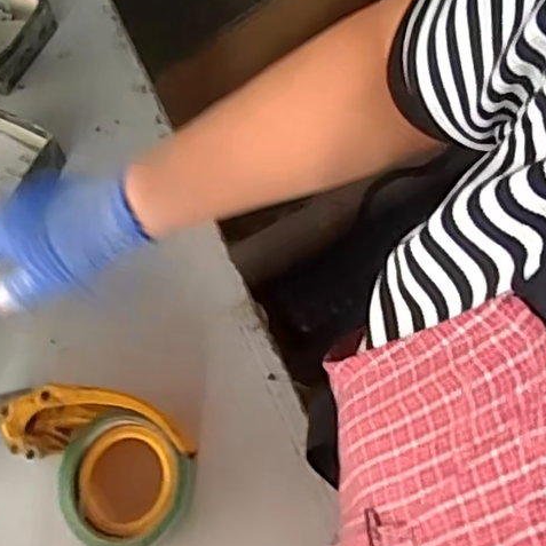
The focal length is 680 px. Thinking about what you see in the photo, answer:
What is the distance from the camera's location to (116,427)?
545 millimetres

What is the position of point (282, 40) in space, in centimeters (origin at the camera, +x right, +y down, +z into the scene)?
(1.7, -40.0, 112.3)

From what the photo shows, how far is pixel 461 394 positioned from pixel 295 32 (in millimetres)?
978

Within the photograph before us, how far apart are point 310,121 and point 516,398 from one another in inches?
9.00

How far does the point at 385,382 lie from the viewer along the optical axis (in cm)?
28.9

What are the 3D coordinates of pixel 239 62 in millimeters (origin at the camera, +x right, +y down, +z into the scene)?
(-56, -359, 1115)

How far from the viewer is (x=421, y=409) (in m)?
0.271

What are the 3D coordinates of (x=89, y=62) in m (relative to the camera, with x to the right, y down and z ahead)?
(-0.205, -0.234, 0.716)

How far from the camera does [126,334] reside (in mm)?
609

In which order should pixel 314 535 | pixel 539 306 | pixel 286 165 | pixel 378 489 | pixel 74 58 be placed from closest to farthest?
pixel 539 306
pixel 378 489
pixel 286 165
pixel 314 535
pixel 74 58

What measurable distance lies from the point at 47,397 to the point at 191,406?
4.76 inches

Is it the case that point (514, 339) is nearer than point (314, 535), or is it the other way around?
point (514, 339)

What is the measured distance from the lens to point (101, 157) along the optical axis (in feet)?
2.167

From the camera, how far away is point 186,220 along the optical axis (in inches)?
18.16

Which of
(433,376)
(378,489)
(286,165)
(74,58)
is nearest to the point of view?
(433,376)

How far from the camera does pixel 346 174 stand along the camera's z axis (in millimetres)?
451

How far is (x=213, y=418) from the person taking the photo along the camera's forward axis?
590 millimetres

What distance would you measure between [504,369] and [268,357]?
373 mm

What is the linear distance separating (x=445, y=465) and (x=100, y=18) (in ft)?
2.060

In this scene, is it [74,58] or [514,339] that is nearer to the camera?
[514,339]

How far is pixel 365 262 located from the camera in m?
1.102

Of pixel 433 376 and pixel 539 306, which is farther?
pixel 433 376

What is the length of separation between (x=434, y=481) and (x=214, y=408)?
0.342 meters
